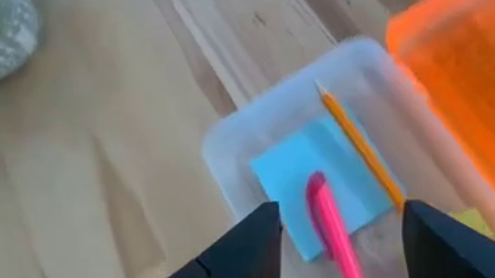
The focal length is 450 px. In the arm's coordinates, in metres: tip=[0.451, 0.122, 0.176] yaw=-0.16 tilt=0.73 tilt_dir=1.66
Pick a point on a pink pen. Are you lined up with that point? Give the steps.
Pink pen: at (340, 253)
Spot straight below the gripper: (385, 270)
Gap right in the image ≈ -0.026 m
Gap up in the image ≈ 0.009 m
Image right, in the arm's axes = (cos(yaw), sin(yaw)) = (cos(-0.16), sin(-0.16)) = (0.987, -0.159)
Image up, in the arm's axes = (-sin(yaw), cos(yaw)) = (0.159, 0.987)
Move = gap right × image right + gap up × image up = -0.026 × (0.987, -0.159) + 0.009 × (0.159, 0.987) = (-0.024, 0.013) m
Goal = tip + move = (0.451, 0.122) + (-0.024, 0.013) = (0.427, 0.135) m
Distance to move = √((-0.024)² + 0.013²) = 0.027 m
Lined up (within 0.02 m)? 0.027 ≥ 0.02, so no
